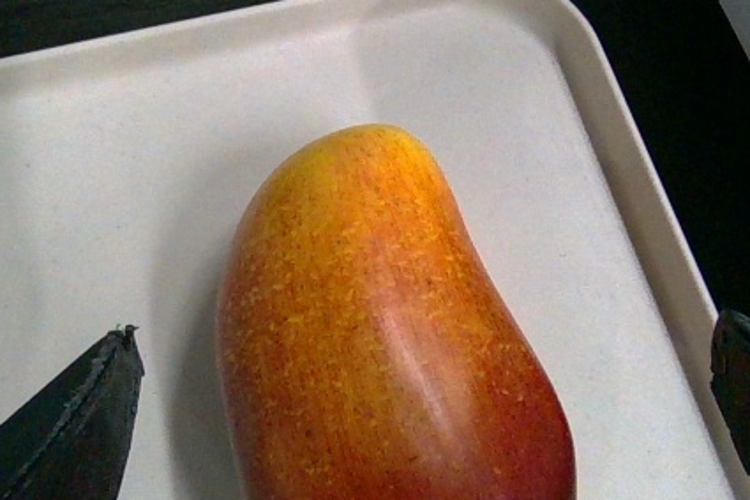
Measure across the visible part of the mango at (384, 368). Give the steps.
True span ~ 5.6 cm
Edge pixels: (226, 399), (526, 342)
Span in the image = sqrt((526 - 226)**2 + (399 - 342)**2) = 305 px
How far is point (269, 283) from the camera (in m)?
0.131
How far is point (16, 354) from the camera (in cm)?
17.5
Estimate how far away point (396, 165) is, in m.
0.144
